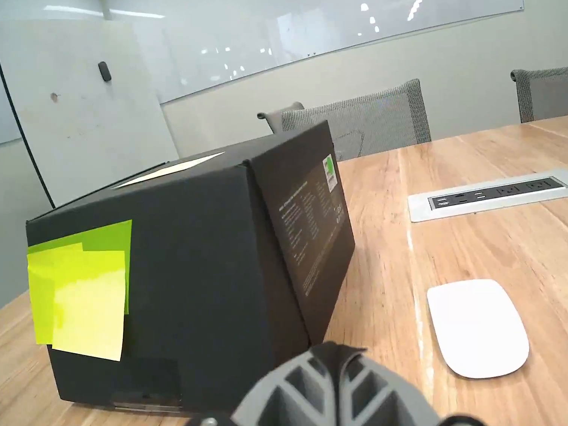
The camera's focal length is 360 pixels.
Query: In screen terms, is the box at (240, 254) up or down from the white mouse?
Result: up
Query: right or left: where does the white mouse have to go to get to the box at (240, 254)?
Result: left
Query: Is the width of the white mouse greater than 79 mm? Yes or no?
Result: no
Query: Toward the white mouse: must the yellow-green sticky note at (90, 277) shift left or right in the frame?
Result: right
